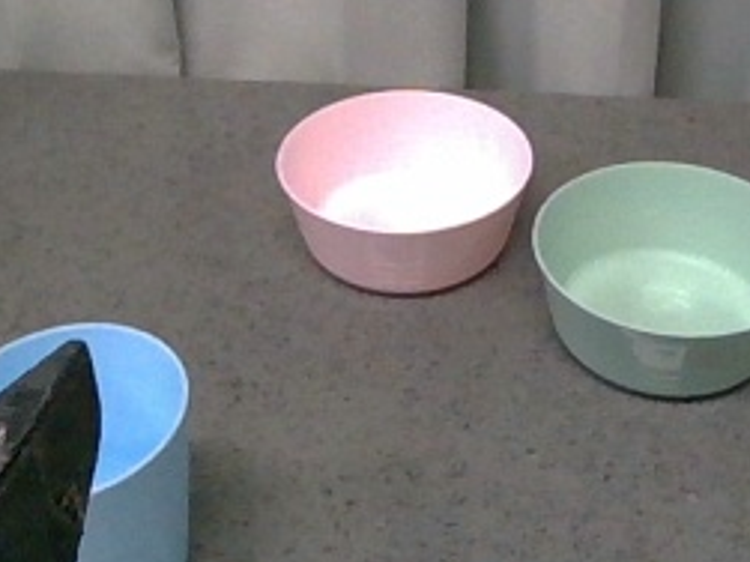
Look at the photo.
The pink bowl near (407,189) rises 4.7 cm from the table.
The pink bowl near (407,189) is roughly 11.3 cm across.
